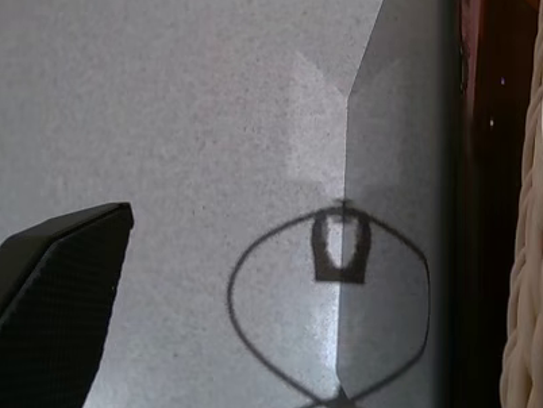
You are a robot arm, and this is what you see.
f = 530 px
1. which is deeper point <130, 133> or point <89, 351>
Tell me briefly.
Point <130, 133> is more distant.
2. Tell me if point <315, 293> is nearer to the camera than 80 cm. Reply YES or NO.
YES
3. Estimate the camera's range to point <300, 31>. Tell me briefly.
It's 57.2 cm away.
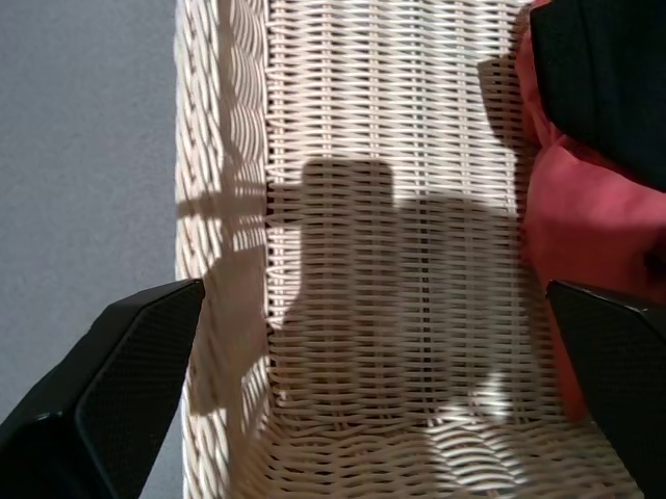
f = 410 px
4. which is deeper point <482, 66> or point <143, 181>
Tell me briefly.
Point <143, 181> is more distant.
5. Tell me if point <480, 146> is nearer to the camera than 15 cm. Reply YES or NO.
NO
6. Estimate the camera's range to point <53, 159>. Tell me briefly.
It's 57.9 cm away.
